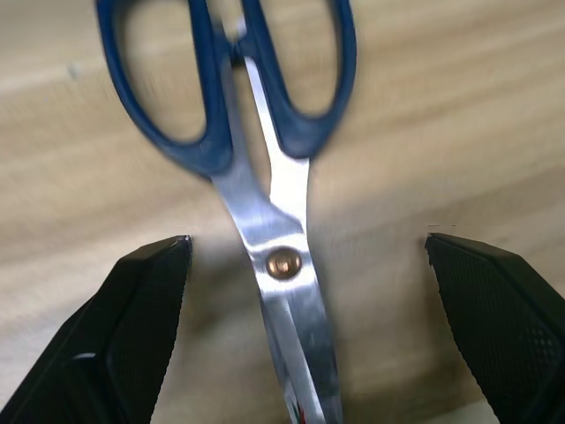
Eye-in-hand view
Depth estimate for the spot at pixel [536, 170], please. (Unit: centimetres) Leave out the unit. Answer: 11.6
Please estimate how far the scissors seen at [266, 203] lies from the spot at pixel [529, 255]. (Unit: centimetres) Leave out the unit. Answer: 8.6
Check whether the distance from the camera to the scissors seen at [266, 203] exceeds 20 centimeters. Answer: no
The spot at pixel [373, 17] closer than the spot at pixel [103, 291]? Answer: no
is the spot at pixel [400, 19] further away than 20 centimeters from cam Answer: no
